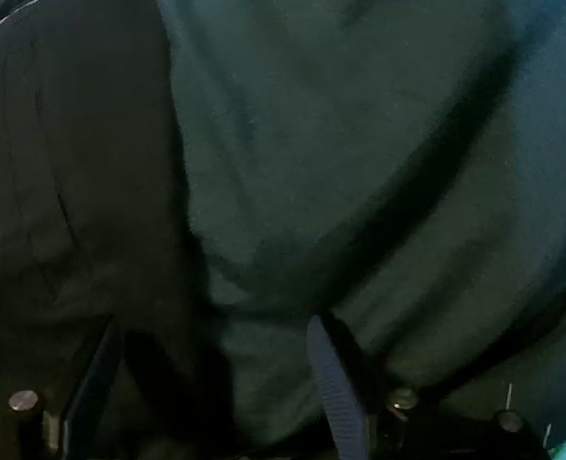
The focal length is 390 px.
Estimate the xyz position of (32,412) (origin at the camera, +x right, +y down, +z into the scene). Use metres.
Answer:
(-0.048, 0.038, 0.060)

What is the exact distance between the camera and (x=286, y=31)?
0.365 feet

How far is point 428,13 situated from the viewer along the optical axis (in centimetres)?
9.1

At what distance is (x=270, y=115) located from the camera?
11.5cm

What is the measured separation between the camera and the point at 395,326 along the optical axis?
4.08 inches

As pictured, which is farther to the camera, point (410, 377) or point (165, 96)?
point (165, 96)

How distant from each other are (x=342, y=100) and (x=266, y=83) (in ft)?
0.09

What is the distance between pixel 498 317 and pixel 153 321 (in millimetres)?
104

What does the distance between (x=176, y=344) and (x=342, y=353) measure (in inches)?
2.22

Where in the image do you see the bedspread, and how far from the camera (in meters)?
(439, 112), 0.091 meters

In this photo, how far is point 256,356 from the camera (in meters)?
0.12

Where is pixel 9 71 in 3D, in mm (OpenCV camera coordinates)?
(-141, -87, 158)

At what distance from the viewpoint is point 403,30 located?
95 mm

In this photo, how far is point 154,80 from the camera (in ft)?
0.44

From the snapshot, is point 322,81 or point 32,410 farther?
point 322,81

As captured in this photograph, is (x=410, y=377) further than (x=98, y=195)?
No

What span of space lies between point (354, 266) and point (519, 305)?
49 mm

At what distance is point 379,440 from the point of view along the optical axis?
0.216 feet
